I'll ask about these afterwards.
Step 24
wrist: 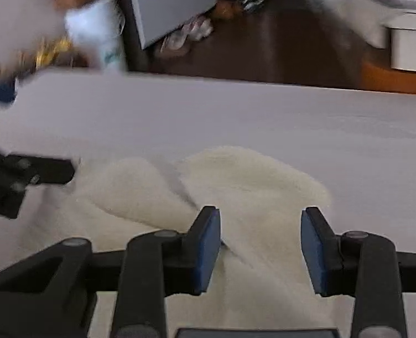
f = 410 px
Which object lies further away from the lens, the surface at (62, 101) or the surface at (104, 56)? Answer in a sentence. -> For the surface at (62, 101) versus the surface at (104, 56), the deeper object is the surface at (104, 56).
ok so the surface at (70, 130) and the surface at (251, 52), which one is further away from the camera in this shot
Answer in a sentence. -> Out of the surface at (70, 130) and the surface at (251, 52), the one further from the camera is the surface at (251, 52).
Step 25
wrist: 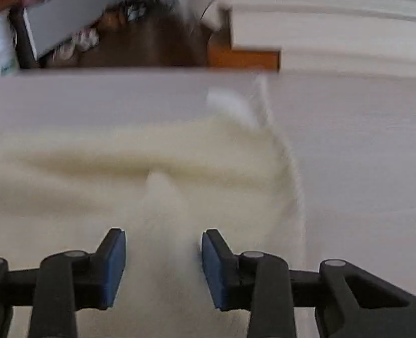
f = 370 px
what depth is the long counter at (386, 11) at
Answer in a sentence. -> By my estimate, the long counter at (386, 11) is 0.29 meters from the camera.
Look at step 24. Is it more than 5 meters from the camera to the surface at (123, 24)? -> No.
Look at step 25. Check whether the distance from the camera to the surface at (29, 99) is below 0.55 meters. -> Yes.
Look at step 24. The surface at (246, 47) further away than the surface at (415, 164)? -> Yes.
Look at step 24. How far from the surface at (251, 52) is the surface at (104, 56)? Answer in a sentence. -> The Euclidean distance from the surface at (104, 56) to the surface at (251, 52) measures 0.83 meters.
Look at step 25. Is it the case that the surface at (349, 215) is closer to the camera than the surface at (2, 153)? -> Yes.
